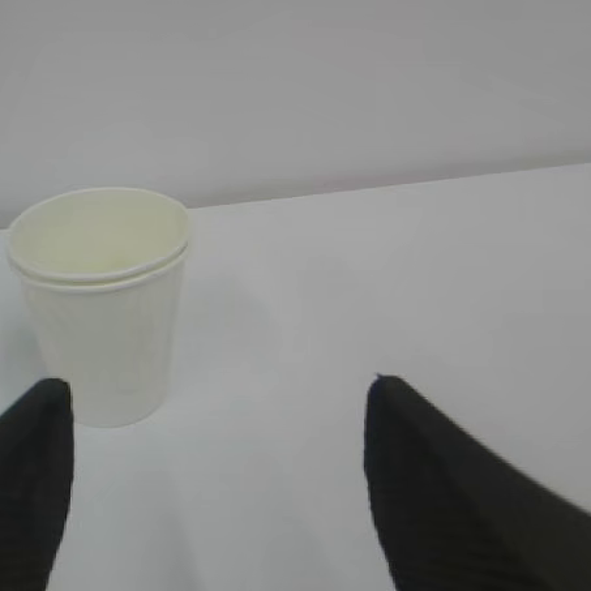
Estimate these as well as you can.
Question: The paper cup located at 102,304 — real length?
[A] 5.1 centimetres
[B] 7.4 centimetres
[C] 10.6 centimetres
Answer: C

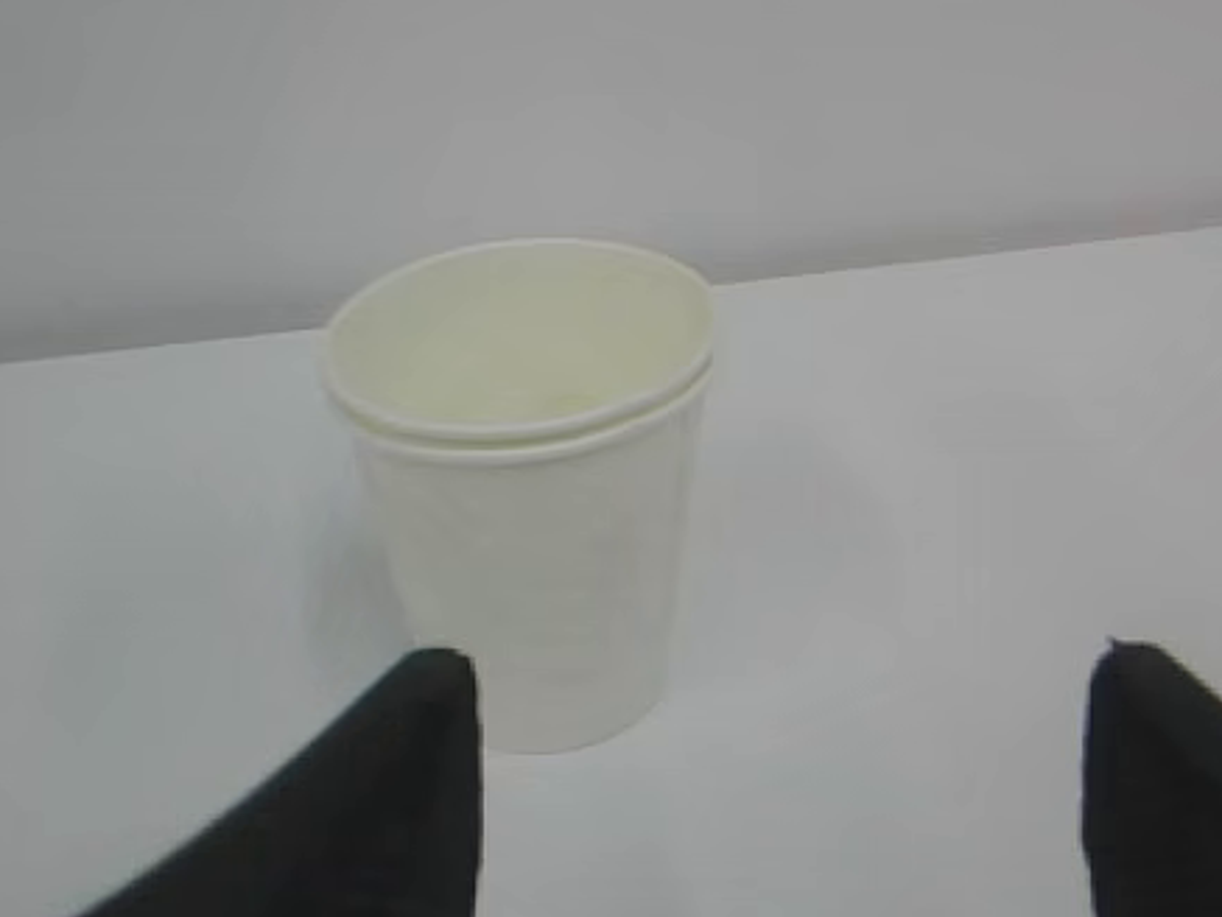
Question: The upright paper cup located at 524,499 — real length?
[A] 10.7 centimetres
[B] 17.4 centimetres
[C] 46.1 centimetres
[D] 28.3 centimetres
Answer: A

